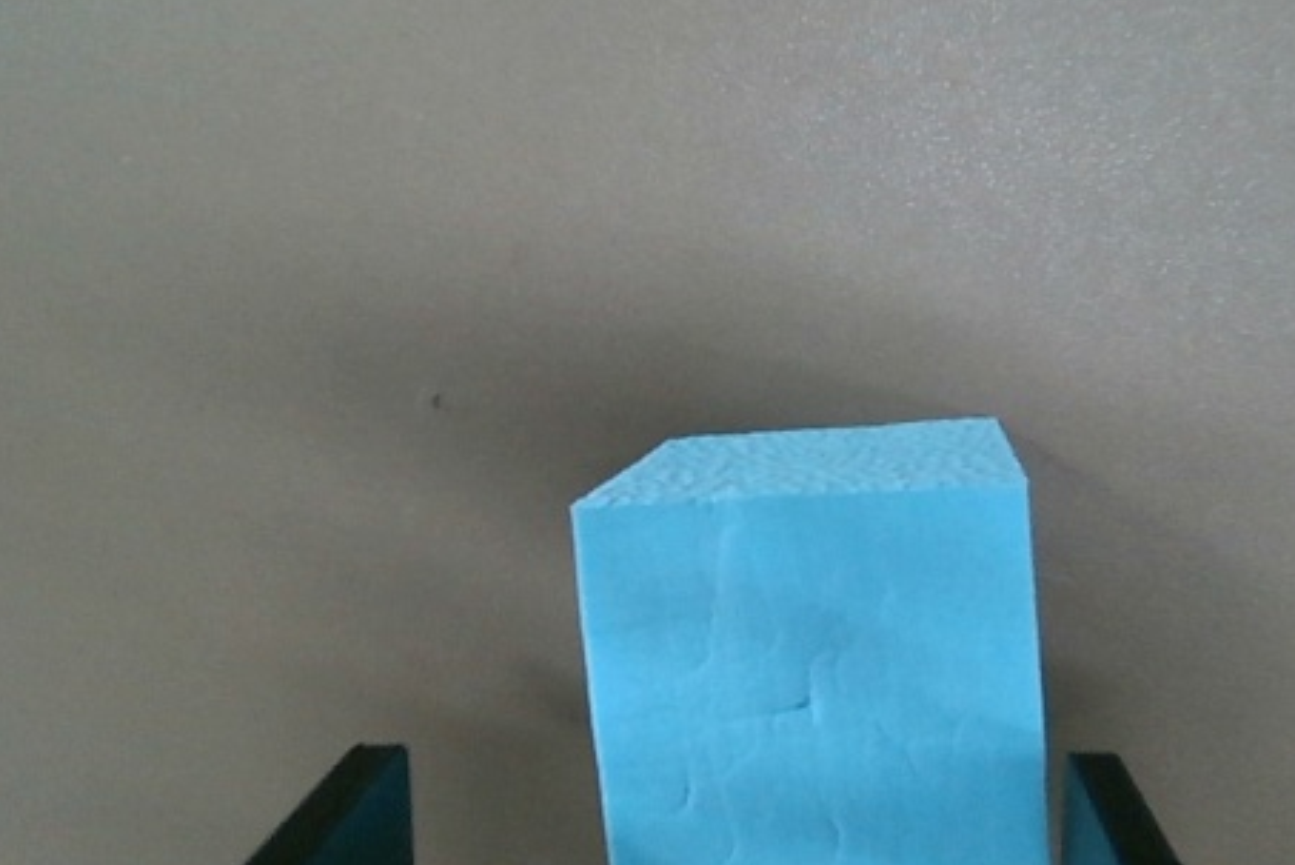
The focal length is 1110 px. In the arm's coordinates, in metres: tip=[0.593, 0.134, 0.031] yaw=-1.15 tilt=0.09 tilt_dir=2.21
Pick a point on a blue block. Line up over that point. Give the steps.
Blue block: at (811, 600)
Where the gripper would land: (741, 773)
Offset right in the picture ≈ 0.013 m
Offset up in the picture ≈ 0.036 m
Picture right, in the arm's axes = (cos(yaw), sin(yaw)) = (cos(-1.15), sin(-1.15)) = (0.408, -0.913)
Picture up, in the arm's axes = (-sin(yaw), cos(yaw)) = (0.913, 0.408)
Move = offset right × picture right + offset up × picture up = 0.013 × (0.408, -0.913) + 0.036 × (0.913, 0.408) = (0.038, 0.003) m
Target = tip + move = (0.593, 0.134) + (0.038, 0.003) = (0.631, 0.137) m
Distance to move = √(0.038² + 0.003²) = 0.038 m
Lined up before moving (within 0.02 m)? 0.038 ≥ 0.02, so no
